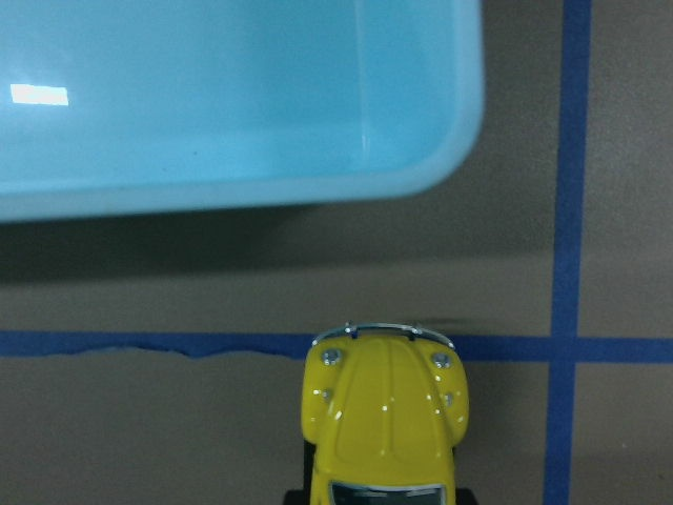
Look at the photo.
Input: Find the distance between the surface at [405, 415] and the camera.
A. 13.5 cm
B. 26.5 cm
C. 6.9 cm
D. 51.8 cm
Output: A
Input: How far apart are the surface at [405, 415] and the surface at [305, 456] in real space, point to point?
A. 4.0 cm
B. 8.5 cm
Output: A
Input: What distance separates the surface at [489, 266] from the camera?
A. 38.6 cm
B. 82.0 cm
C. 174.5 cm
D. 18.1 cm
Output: D
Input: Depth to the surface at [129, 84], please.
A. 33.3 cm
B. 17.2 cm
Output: B
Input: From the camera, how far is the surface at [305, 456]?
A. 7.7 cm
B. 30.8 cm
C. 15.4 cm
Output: C
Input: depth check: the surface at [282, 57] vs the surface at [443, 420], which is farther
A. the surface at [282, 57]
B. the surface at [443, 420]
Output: A
